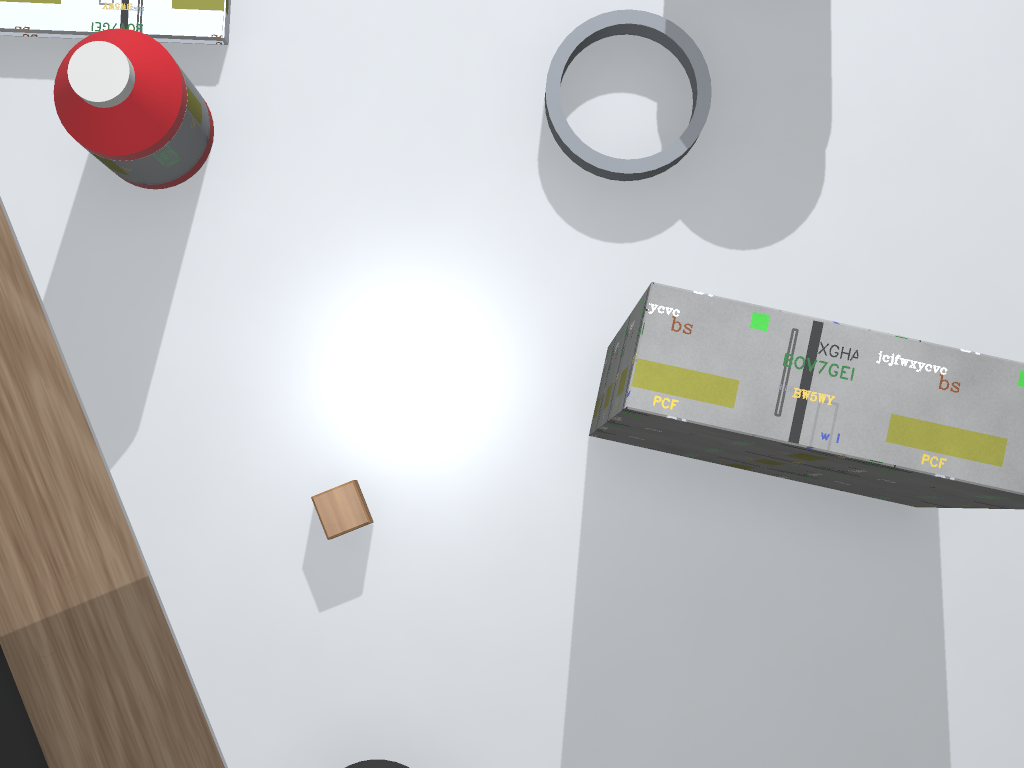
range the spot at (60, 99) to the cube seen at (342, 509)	26.1 cm
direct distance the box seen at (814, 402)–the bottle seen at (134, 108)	38.9 cm
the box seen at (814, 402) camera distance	70.1 cm
